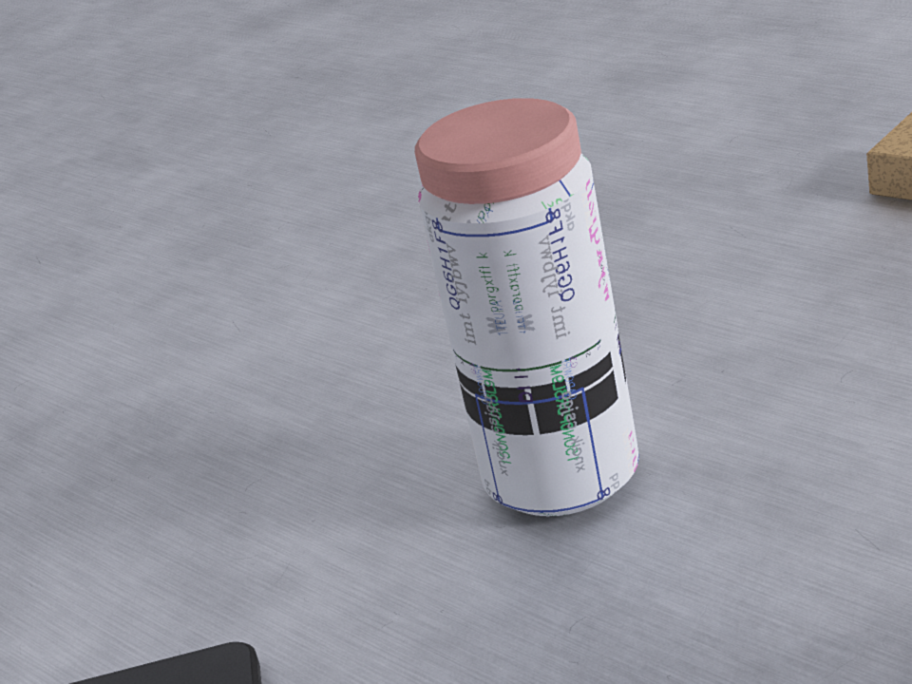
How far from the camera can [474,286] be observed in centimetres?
57.3

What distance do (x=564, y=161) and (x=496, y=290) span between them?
50 mm

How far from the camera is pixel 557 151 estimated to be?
555 mm

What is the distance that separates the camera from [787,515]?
0.598 m

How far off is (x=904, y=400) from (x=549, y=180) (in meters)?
0.185

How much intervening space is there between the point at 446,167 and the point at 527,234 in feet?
0.116

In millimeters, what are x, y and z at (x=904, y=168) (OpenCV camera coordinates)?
(210, -81, 776)

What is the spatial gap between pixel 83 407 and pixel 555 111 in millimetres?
301

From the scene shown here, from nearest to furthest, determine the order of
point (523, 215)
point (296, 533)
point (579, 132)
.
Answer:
point (523, 215)
point (296, 533)
point (579, 132)

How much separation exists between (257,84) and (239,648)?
1.927 feet

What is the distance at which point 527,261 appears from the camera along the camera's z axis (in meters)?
0.563

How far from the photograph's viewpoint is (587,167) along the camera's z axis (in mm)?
576

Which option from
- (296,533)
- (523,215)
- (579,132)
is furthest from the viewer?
(579,132)

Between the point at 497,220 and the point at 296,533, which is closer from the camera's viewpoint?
the point at 497,220

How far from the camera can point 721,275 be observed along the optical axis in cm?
75.7

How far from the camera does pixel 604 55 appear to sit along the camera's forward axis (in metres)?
1.019

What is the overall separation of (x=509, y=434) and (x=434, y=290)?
20.6 centimetres

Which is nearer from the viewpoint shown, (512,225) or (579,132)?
(512,225)

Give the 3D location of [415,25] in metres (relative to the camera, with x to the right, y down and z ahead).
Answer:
(-0.028, -0.216, 1.135)

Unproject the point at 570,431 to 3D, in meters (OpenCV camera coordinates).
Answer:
(0.041, 0.032, 0.599)

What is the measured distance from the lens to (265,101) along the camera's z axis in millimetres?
1064

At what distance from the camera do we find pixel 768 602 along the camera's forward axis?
559 mm
